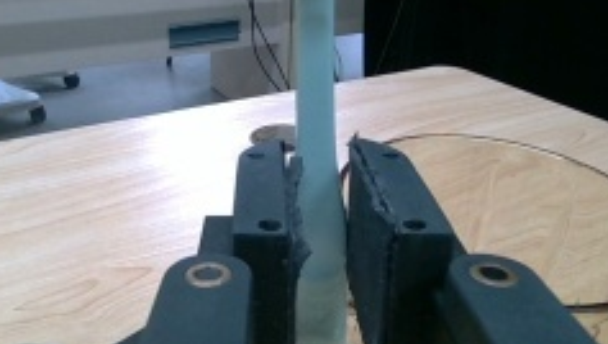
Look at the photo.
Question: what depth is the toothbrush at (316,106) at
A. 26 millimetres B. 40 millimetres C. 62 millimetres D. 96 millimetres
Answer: D

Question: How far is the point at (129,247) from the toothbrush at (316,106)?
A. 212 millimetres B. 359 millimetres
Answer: A

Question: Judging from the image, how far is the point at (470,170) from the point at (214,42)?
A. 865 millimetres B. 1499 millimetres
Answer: B

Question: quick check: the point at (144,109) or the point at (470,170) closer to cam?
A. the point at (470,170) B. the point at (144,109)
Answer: A

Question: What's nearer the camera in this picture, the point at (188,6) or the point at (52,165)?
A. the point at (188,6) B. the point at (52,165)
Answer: B

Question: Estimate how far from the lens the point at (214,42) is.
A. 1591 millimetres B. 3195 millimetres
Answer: A

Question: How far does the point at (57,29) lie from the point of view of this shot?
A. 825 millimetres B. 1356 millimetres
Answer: B

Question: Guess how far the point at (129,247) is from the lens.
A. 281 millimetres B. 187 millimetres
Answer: A

